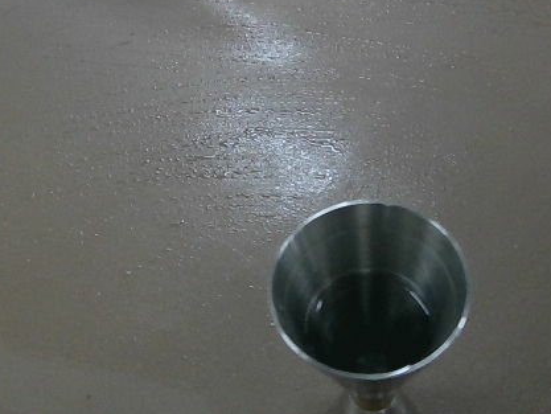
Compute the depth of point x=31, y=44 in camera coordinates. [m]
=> About 0.415 meters.
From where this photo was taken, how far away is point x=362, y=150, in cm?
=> About 32.2 centimeters.
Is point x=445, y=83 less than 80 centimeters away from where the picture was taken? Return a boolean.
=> True
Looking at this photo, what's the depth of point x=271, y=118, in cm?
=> About 34.5 centimeters.
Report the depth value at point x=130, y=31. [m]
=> About 0.413 meters.
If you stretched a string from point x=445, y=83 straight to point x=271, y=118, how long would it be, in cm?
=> About 10.3 centimeters.
